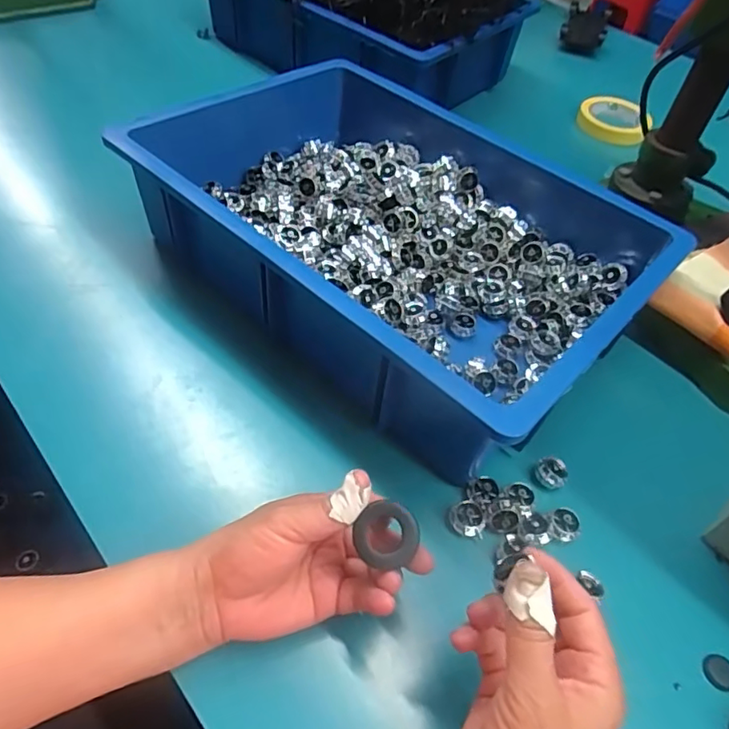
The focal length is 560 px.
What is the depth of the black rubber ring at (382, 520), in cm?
32.1
